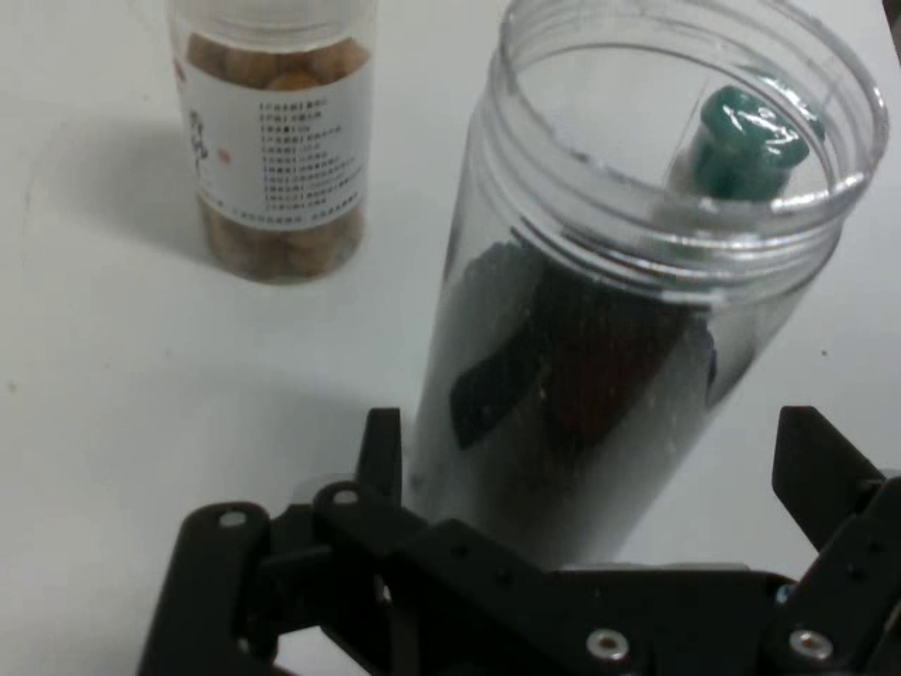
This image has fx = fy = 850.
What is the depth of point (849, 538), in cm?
11.6
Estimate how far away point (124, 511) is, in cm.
26.5
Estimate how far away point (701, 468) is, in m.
0.301
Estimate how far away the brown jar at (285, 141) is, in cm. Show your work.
Real span ≈ 5.9 cm
Endpoints: (189, 141), (369, 141)
Span in pixels = 369 − 189 = 180 px
Distance from the camera = focal length × real span ÷ span in pixels = 850 × 5.9 ÷ 180 = 27.9 cm
